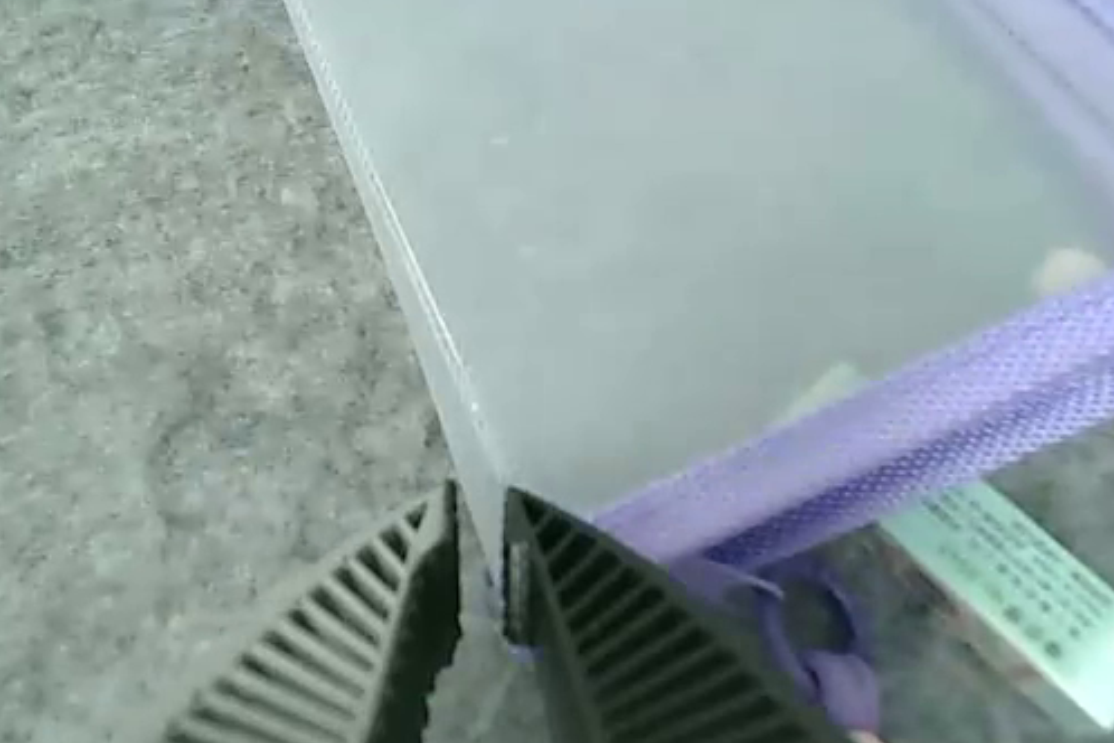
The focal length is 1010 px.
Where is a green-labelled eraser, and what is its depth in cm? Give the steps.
Position in the image: (1025, 596)
Edge pixels: (976, 652), (1066, 549)
Apparent size = √((1066 − 976)² + (652 − 549)²) = 137 px
Physical size ≈ 2.0 cm
Distance = focal length × physical size / apparent size = 1010 × 2.0 / 137 = 14.7 cm
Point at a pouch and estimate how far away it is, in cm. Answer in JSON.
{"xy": [723, 148], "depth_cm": 19.3}
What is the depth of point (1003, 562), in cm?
14.4
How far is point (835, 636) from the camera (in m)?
0.155
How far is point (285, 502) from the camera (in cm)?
16.9
